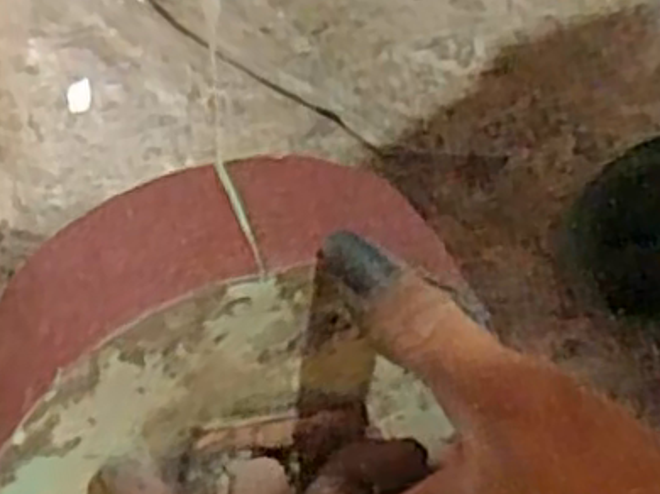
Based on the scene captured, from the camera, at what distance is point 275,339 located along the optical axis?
284mm

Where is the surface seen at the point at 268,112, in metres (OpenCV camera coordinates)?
(-0.036, -0.078, 0.623)

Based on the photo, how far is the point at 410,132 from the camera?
0.63m

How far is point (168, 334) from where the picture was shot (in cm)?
27.0

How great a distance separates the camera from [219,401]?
0.29 meters

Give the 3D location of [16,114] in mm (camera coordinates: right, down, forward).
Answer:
(-182, -77, 604)

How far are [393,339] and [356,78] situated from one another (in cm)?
39.1

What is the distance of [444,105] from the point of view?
0.63m

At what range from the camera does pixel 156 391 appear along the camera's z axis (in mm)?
281

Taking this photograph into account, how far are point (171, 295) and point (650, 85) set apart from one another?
0.46 meters

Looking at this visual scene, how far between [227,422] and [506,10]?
428 mm

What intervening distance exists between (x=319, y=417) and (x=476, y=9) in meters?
0.40

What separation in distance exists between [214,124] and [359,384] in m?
0.34

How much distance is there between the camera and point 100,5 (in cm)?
63.4

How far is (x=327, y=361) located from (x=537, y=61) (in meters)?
0.40

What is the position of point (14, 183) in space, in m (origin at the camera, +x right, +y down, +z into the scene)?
(-0.179, -0.036, 0.594)

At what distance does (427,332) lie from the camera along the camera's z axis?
0.850 ft

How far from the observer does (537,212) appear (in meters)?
0.61
